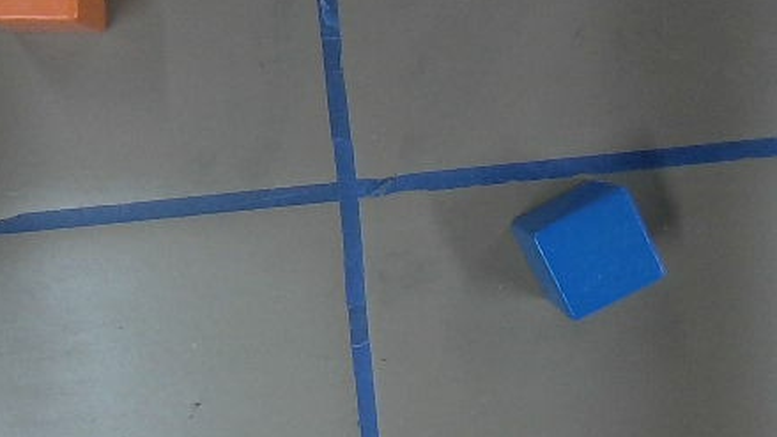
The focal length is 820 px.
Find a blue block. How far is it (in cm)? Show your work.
Pixel: (590, 252)
Opposite edges: (561, 194), (615, 302)
Apparent span = √((615 − 561)² + (302 − 194)²) = 121 px
True span ≈ 6.2 cm
Distance from the camera = focal length × true span / apparent span = 820 × 6.2 / 121 = 42.0 cm
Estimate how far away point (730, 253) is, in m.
0.440
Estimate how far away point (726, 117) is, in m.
0.425
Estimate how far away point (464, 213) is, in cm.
43.5
